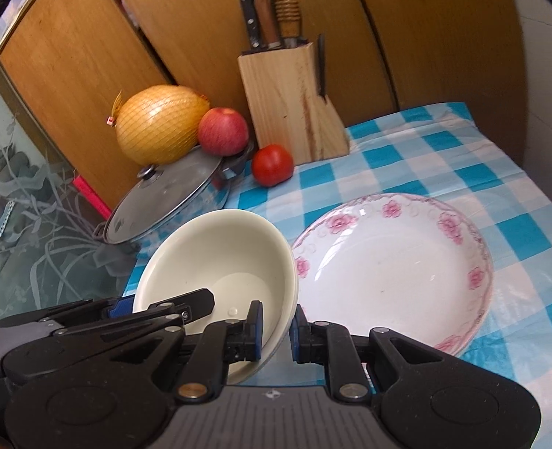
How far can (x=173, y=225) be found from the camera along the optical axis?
0.370 m

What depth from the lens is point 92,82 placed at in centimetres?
42.8

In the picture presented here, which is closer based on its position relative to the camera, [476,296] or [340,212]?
[476,296]

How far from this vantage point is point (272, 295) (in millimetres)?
156

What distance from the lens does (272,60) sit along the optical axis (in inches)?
13.81

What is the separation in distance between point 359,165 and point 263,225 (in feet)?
0.980

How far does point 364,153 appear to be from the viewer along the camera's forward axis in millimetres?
419

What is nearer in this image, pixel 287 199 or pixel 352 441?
pixel 352 441

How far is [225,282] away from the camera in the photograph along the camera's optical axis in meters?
0.180

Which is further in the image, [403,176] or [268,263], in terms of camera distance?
[403,176]

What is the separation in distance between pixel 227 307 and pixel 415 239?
183 mm

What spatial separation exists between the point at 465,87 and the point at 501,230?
0.376 m

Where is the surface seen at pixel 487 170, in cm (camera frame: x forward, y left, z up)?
(28.4, -28.6, 8.0)

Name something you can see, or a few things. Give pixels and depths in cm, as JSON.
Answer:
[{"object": "bowl", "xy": [215, 255], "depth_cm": 17.9}, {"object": "plate", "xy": [399, 270], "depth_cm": 23.3}]

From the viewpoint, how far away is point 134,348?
7.2 centimetres

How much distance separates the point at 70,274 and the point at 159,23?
69.2cm

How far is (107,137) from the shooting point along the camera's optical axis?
0.522m

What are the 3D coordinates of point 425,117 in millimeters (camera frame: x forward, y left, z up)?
(431, -279, 205)
